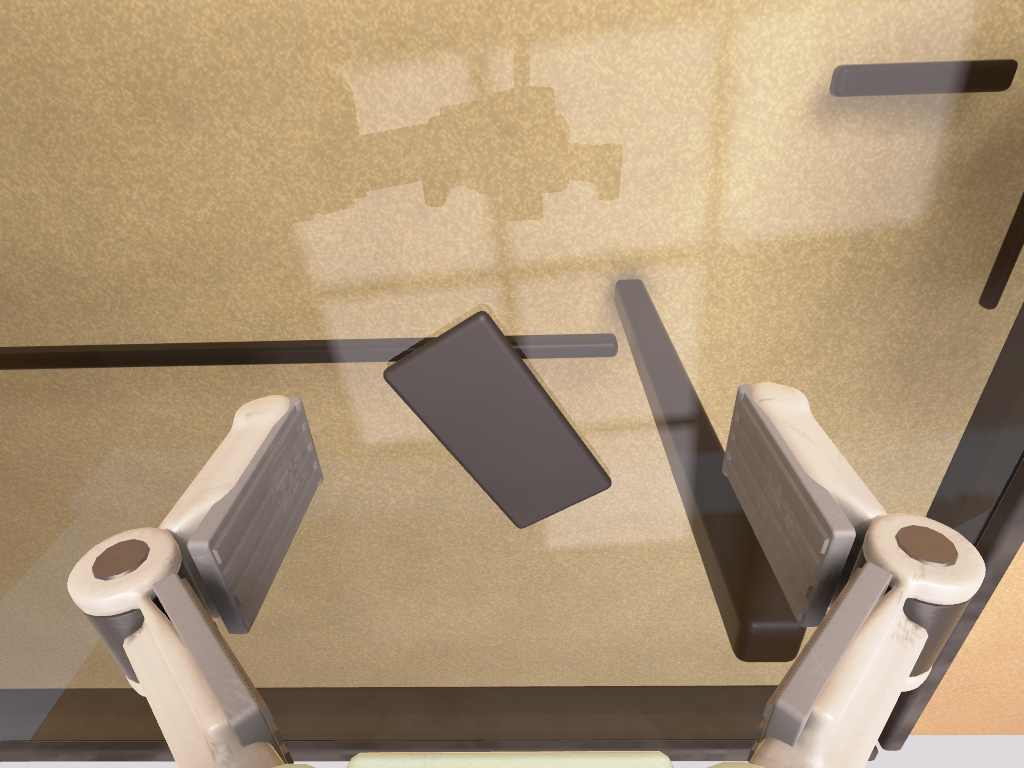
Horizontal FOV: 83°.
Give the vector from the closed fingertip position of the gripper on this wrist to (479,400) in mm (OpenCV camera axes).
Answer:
(-17, -3, 140)

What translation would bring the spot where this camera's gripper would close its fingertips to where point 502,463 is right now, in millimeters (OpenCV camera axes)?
(-6, 29, 160)

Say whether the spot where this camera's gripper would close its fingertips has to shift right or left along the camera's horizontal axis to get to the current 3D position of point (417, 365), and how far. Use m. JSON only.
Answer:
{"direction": "left", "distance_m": 0.045}

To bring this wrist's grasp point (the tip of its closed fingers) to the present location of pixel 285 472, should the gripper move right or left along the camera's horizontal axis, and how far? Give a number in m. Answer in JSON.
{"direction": "left", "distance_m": 0.049}

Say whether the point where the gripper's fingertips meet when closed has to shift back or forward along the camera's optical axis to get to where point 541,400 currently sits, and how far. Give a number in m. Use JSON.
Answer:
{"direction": "forward", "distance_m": 0.140}

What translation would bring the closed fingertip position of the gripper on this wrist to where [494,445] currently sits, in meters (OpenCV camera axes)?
(-0.010, 0.020, 0.154)

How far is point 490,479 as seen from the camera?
301 mm

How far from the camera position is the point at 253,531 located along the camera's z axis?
10.7 centimetres

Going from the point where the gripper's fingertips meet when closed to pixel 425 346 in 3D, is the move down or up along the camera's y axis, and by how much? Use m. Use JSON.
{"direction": "up", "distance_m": 0.028}

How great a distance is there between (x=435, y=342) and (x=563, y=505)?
114mm

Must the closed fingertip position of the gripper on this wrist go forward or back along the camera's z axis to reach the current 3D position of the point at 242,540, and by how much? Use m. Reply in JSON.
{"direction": "back", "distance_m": 0.032}

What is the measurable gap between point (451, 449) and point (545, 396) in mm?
56

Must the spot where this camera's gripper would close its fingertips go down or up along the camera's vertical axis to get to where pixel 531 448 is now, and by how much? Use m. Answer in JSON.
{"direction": "down", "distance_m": 0.021}

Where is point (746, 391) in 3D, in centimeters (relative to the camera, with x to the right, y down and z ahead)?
(5.0, 0.2, 12.5)

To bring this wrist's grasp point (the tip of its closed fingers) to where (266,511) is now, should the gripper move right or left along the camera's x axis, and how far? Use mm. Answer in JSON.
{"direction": "left", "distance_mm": 49}

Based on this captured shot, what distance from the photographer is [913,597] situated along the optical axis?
83mm

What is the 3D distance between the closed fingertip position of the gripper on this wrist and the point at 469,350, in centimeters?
13.1

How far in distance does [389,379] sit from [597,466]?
113mm

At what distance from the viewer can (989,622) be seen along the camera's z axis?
4.909ft

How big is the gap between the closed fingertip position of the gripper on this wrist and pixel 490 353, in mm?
130
